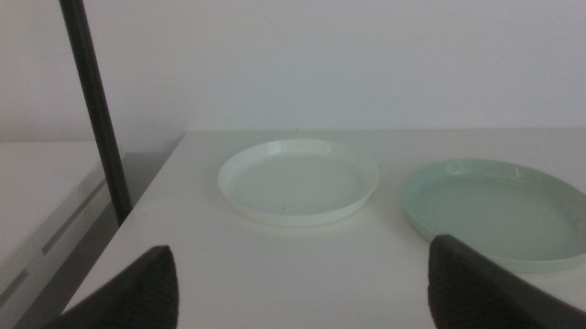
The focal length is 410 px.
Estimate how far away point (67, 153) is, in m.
0.607
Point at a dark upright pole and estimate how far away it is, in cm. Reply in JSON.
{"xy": [96, 104], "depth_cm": 41.9}
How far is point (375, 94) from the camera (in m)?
0.625
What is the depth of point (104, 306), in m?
0.083
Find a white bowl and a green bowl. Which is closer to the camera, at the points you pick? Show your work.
White bowl: at (299, 179), depth: about 52.1 cm
Green bowl: at (499, 210), depth: about 45.6 cm
Compare the depths: 45.6 < 52.1
Answer: green bowl
